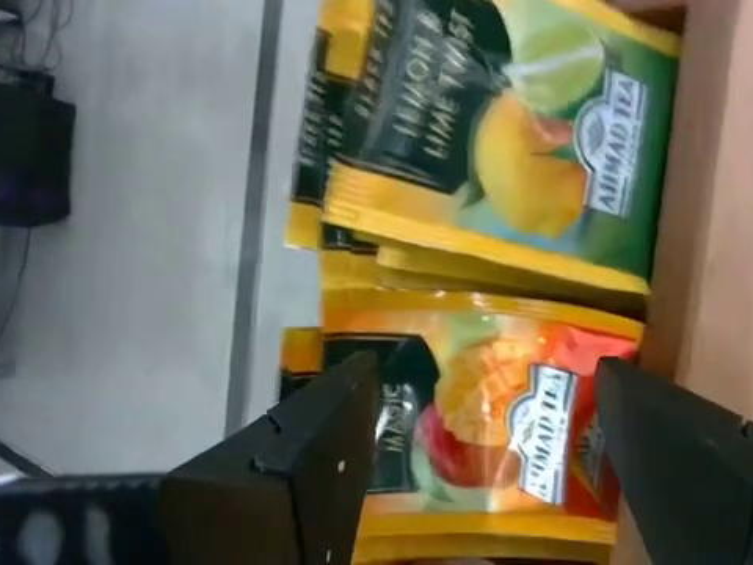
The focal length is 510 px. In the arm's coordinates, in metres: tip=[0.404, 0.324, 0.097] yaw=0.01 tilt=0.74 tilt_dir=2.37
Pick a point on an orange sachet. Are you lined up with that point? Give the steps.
Orange sachet: pixel (493, 411)
Where the gripper would land if it went straight down: (530, 374)
Error right in the picture ≈ -0.009 m
Error up in the picture ≈ -0.010 m
Picture right, in the arm's axes = (cos(yaw), sin(yaw)) = (cos(0.01), sin(0.01)) = (1.000, 0.010)
Picture up, in the arm's axes = (-sin(yaw), cos(yaw)) = (-0.010, 1.000)
Move = error right × picture right + error up × picture up = -0.009 × (1.000, 0.010) + (-0.010) × (-0.010, 1.000) = (-0.009, -0.010) m
New position = tip + move = (0.404, 0.324) + (-0.009, -0.010) = (0.395, 0.314) m
Length of the move = √((-0.009)² + (-0.010)²) = 0.013 m
Lined up (within 0.02 m)? 0.013 < 0.02, so yes
